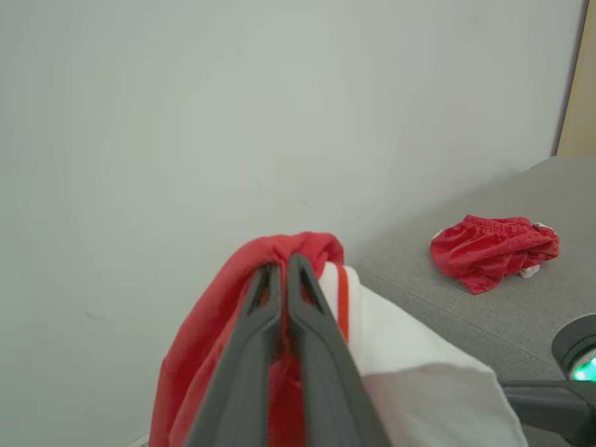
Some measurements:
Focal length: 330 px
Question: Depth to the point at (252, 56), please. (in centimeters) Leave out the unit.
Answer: 53.6

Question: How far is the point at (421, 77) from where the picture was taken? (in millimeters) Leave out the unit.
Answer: 808

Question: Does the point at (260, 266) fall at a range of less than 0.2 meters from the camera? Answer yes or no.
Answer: yes

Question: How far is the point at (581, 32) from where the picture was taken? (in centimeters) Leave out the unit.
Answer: 136.3

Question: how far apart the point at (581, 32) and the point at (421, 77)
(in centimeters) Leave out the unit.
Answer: 111.7

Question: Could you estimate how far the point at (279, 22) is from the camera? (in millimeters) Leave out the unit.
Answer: 549

